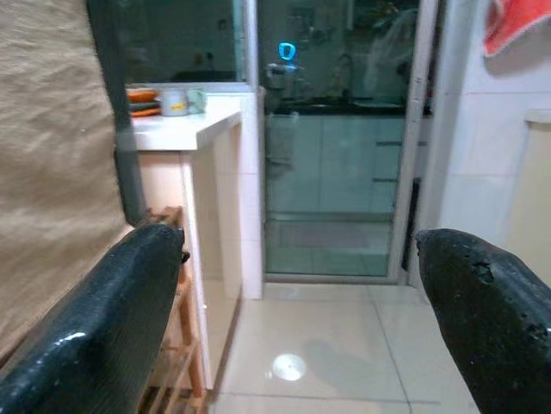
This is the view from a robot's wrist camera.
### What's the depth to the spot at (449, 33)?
That's 114.2cm.

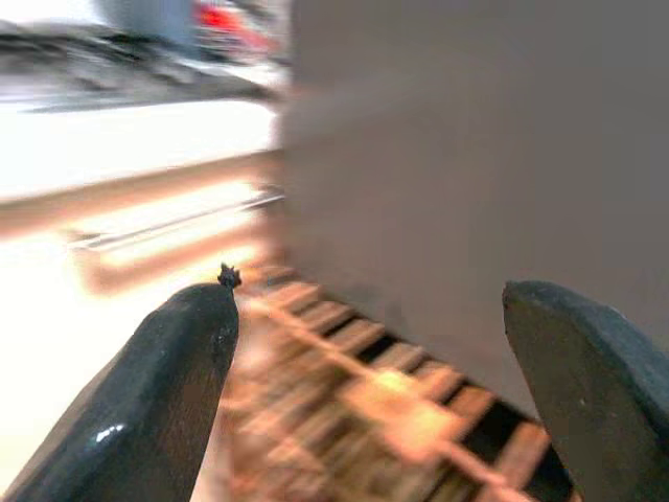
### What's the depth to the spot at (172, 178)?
That's 38.2cm.

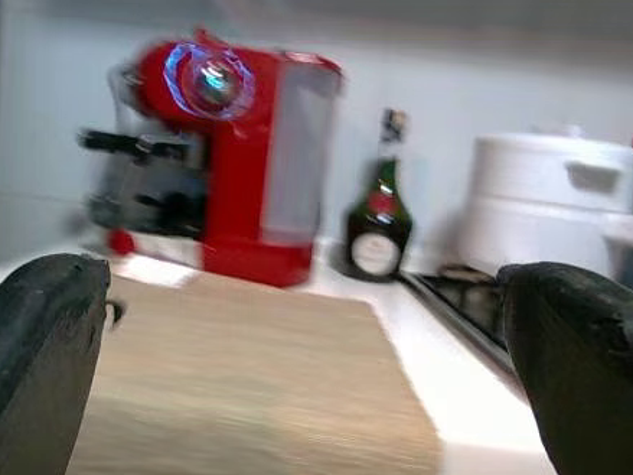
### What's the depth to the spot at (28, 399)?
That's 6.3cm.

